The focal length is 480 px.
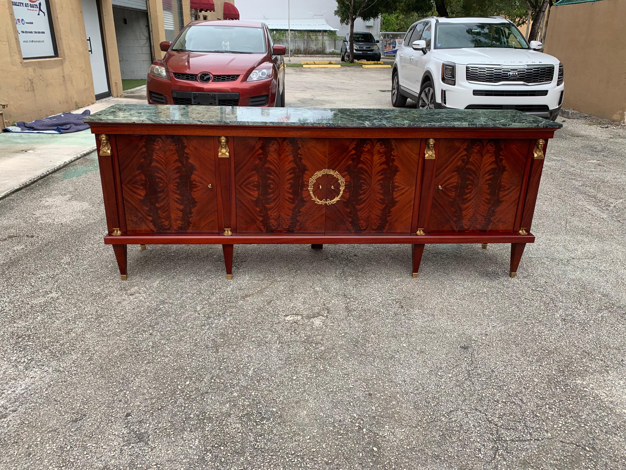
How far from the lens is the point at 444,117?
365cm

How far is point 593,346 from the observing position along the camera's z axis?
3.04 m

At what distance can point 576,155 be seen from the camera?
794cm

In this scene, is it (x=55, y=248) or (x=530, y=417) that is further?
(x=55, y=248)

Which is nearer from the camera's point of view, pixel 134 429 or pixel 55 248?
pixel 134 429

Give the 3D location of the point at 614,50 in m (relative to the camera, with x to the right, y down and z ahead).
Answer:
(6.69, -4.09, 10.62)

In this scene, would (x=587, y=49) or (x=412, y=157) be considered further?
(x=587, y=49)

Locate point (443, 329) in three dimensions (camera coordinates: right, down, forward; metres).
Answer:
(0.87, 0.63, 3.20)

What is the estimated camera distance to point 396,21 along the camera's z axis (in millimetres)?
49781

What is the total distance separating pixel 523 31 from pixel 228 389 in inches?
1649

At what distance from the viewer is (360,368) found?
9.16 feet

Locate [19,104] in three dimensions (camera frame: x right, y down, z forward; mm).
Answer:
(-5422, -2402, 8852)

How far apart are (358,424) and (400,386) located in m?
0.39

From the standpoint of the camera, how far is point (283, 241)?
369 centimetres

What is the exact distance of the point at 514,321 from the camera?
10.9 ft

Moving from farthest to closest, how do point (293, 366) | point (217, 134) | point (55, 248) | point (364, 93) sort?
1. point (364, 93)
2. point (55, 248)
3. point (217, 134)
4. point (293, 366)

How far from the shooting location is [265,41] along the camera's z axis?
8.52 meters

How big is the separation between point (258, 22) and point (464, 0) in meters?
13.7

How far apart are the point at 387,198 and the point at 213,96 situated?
431 centimetres

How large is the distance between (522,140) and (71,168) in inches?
232

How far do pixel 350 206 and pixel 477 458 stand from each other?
1.98m

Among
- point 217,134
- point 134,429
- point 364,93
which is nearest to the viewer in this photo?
point 134,429

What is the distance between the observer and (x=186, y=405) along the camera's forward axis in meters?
2.46
